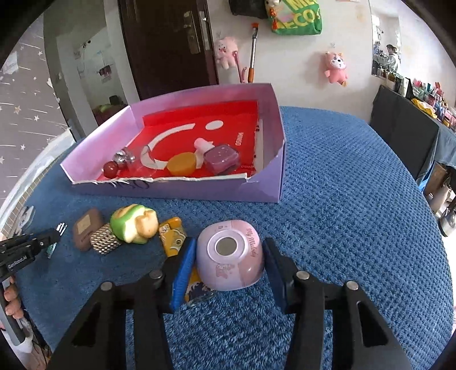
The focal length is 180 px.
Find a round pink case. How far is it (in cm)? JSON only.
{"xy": [228, 249], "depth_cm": 10.8}
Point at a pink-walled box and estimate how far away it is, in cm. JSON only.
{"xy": [83, 165], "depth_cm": 22.2}
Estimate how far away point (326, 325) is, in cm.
8.4
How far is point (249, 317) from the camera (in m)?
0.10
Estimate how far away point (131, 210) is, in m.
0.14
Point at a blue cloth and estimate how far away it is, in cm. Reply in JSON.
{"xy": [352, 215], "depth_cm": 14.3}
